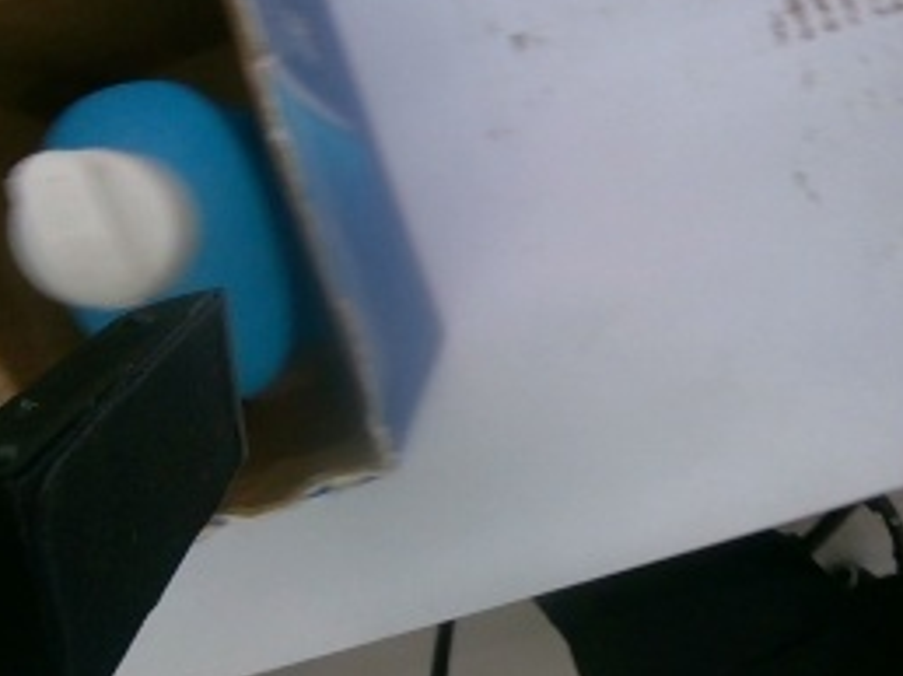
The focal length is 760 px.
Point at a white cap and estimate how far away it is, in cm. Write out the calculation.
Position in the image: (103, 222)
Edges: (103, 152), (103, 306)
Size in the image = 306 - 152 = 154 px
Actual size ~ 3.2 cm
Distance = focal length * actual size / size in the image = 760 * 3.2 / 154 = 15.8 cm
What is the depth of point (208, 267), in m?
0.177
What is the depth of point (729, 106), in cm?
34.5
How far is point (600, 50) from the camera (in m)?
0.341
